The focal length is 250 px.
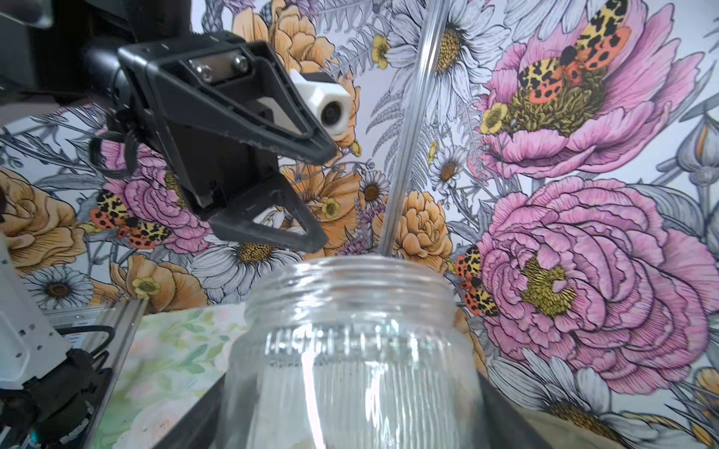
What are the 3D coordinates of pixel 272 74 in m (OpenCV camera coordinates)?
(-0.046, -0.085, 0.143)

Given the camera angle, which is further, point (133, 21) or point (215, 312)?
point (215, 312)

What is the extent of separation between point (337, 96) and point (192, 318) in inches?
25.81

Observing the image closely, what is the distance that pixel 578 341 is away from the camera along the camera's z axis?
0.43 m

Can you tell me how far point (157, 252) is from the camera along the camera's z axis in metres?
0.63

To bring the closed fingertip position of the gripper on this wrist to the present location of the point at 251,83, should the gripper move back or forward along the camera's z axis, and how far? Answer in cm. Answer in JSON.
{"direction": "forward", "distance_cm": 4.5}

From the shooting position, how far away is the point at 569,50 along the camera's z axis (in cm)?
41.8

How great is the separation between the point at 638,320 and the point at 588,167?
0.725 ft

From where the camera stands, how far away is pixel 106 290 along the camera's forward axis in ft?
2.03

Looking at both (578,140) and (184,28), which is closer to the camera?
(184,28)

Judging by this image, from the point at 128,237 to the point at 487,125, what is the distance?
857mm

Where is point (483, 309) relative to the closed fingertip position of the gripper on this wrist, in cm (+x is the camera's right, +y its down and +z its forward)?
(30.5, 11.3, 49.3)

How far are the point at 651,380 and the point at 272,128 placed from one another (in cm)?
56.3

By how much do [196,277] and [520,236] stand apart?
2.599 feet

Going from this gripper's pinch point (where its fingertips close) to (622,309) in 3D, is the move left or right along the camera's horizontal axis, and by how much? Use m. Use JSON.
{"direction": "right", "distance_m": 0.401}

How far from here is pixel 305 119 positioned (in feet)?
0.45

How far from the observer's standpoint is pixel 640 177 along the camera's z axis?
352 millimetres

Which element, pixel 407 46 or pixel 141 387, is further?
pixel 407 46

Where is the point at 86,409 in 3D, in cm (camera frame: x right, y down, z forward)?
(-44.2, 26.9, 41.6)

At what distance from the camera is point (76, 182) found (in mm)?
518

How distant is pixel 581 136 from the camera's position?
0.41 meters

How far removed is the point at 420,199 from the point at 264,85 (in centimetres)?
65.5

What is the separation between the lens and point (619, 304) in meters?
0.38

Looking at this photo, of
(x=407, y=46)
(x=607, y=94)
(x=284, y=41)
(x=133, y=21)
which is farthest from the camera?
(x=407, y=46)

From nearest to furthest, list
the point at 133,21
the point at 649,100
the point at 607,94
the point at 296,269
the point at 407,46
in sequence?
the point at 296,269 < the point at 133,21 < the point at 649,100 < the point at 607,94 < the point at 407,46

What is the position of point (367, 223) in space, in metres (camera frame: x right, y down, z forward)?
(0.047, -0.036, 0.834)

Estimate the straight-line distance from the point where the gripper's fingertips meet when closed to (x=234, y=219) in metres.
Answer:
0.13
